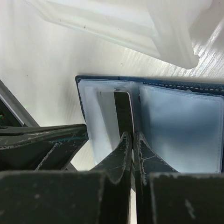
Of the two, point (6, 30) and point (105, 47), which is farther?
point (6, 30)

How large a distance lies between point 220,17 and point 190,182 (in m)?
0.102

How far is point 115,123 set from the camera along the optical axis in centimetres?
17.5

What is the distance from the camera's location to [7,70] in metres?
0.328

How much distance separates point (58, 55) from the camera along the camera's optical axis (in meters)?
0.218

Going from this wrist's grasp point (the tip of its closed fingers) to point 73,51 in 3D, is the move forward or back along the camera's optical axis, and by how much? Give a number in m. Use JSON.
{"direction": "forward", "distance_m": 0.050}

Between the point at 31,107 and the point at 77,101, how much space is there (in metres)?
0.123

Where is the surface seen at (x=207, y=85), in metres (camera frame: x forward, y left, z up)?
(0.116, -0.058, 0.016)

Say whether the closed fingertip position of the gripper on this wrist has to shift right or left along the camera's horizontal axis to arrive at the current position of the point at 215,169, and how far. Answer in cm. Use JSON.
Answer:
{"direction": "right", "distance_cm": 5.2}

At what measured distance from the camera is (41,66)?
0.828ft

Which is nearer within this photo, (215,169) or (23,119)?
(215,169)

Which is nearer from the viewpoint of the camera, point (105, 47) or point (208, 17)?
point (208, 17)

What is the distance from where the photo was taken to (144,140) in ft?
0.400

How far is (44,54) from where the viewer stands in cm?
23.8

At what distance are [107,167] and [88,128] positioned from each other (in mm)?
128

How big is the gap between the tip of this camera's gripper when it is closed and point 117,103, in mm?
31

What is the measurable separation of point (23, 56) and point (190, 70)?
226 millimetres

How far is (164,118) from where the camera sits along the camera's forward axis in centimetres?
14.2

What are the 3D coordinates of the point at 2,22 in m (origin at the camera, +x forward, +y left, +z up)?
(0.281, 0.142, 0.117)

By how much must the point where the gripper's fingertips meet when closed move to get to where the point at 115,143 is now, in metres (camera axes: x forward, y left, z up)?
(0.038, 0.012, -0.012)

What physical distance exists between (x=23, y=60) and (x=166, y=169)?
0.855 ft

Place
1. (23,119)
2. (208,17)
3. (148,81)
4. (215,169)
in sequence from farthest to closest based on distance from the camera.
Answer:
1. (23,119)
2. (148,81)
3. (215,169)
4. (208,17)

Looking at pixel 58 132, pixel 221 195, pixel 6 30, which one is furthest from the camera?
pixel 6 30

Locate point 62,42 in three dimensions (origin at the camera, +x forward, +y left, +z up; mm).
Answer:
(205, 48, 69)

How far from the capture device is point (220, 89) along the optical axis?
11.0 centimetres

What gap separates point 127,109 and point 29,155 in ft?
0.329

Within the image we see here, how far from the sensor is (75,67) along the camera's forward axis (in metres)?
0.205
